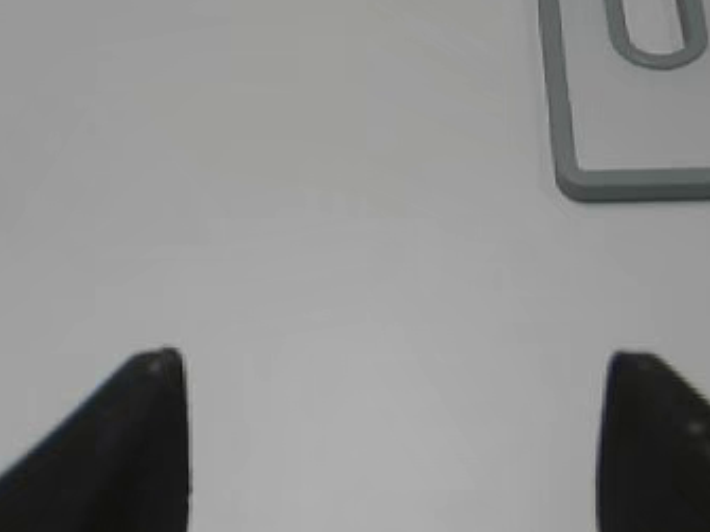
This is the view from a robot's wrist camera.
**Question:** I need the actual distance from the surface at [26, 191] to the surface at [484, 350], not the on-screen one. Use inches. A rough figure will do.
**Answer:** Roughly 8 inches.

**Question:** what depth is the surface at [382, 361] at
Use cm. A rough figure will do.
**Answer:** Roughly 38 centimeters.

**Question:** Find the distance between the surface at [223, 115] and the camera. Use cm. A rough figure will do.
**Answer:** Roughly 44 centimeters.

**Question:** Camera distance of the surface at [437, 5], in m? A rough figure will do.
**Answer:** Roughly 0.45 meters.

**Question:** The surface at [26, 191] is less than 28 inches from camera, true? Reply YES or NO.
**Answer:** YES.

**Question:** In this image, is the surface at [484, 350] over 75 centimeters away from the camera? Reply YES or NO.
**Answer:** NO.

